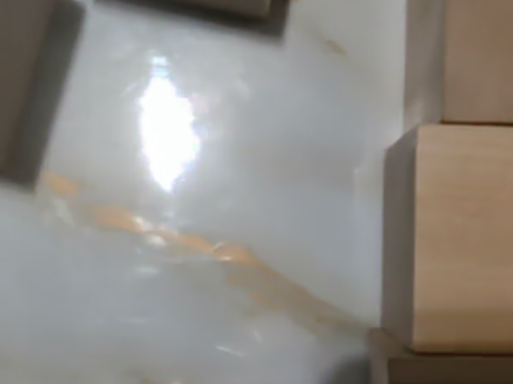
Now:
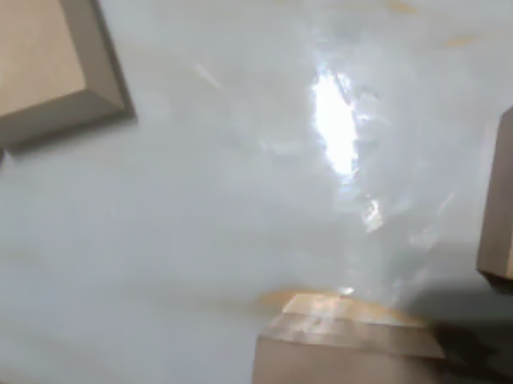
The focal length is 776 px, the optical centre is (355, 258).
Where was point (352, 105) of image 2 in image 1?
out of view
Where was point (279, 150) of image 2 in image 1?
out of view
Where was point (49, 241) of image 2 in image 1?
out of view
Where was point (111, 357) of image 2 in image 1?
out of view
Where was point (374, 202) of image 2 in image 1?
out of view
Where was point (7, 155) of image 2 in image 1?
out of view
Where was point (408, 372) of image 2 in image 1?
out of view
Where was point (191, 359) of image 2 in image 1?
out of view
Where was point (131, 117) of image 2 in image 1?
out of view
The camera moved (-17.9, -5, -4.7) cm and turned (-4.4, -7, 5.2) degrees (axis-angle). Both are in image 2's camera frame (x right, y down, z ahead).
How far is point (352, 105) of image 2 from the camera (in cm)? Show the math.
In image 1: out of view, so can't triangulate
Estimated depth ≈ 28.6 cm
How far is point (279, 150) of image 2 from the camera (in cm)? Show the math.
In image 1: out of view, so can't triangulate
Estimated depth ≈ 28.7 cm
